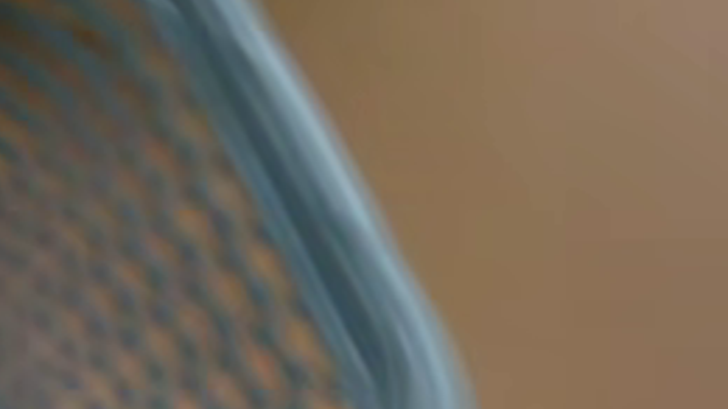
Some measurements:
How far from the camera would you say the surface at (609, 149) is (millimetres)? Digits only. 599
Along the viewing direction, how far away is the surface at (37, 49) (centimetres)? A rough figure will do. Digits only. 40
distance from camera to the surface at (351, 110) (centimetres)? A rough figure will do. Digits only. 70
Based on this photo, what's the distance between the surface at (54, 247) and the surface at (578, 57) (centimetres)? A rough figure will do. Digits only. 35
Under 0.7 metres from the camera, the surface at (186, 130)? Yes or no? Yes.
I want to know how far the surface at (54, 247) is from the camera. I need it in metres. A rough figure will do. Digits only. 0.42
